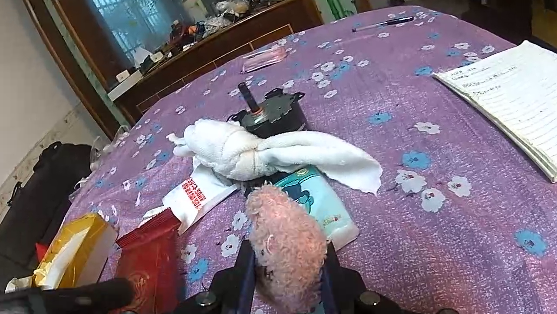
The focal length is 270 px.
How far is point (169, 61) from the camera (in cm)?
116.0
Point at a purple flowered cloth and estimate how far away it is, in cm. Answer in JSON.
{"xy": [462, 254], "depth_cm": 12.1}
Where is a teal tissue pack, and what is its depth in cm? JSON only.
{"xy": [327, 205], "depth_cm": 17.4}
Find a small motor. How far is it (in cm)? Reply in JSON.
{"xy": [271, 111], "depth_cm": 22.8}
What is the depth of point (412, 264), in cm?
13.3
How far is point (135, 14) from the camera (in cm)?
120.2
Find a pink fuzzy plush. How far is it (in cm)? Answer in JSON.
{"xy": [288, 254], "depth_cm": 9.8}
